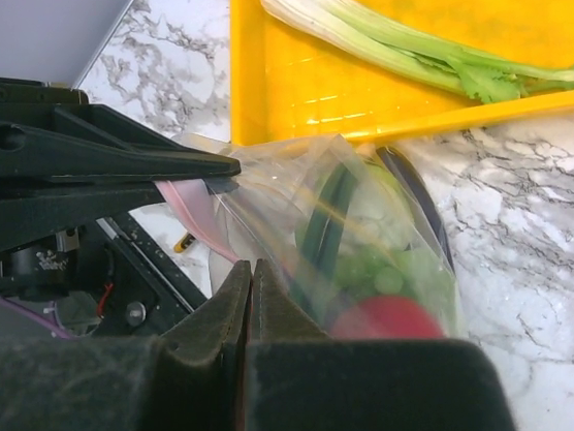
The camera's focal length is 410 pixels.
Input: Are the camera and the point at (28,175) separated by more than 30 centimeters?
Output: no
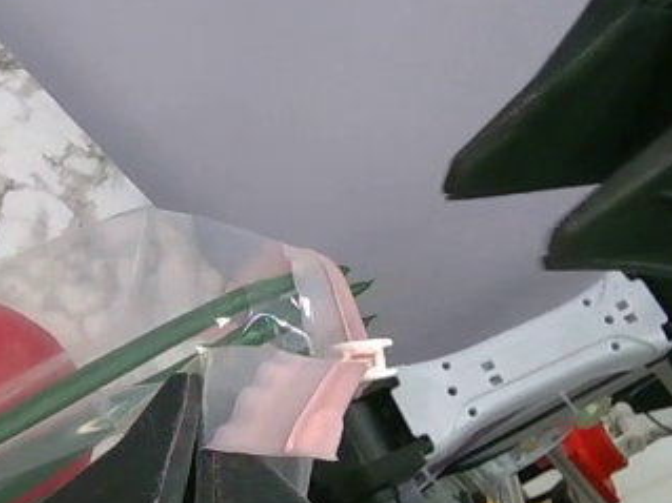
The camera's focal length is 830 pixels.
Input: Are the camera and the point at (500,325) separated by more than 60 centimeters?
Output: yes
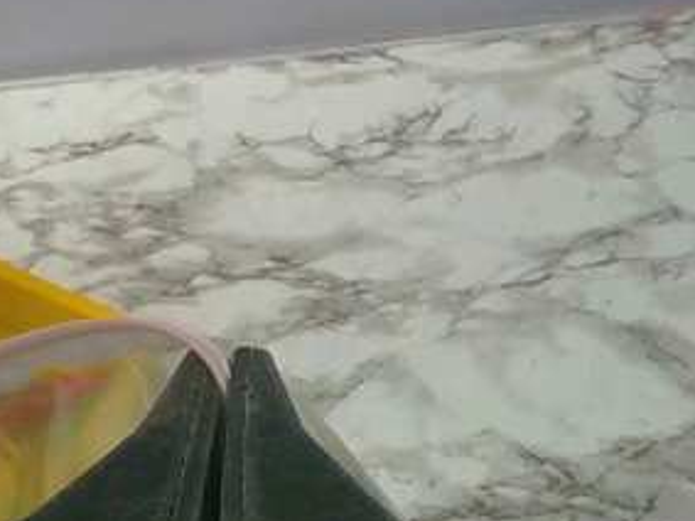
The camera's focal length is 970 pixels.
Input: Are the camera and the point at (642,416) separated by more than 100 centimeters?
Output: no
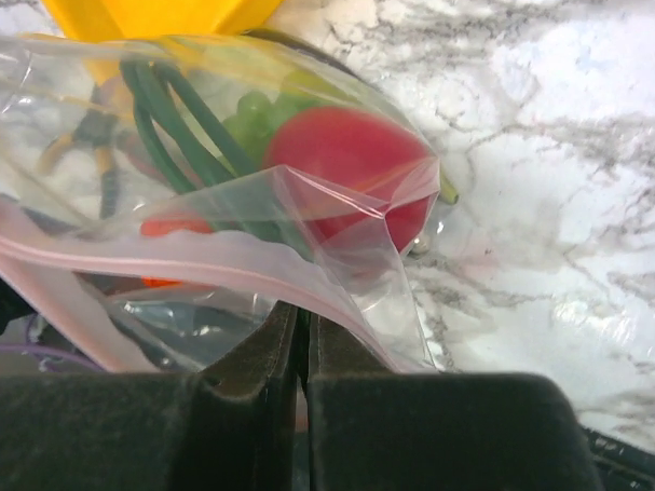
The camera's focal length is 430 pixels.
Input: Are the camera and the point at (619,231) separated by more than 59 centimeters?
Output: no
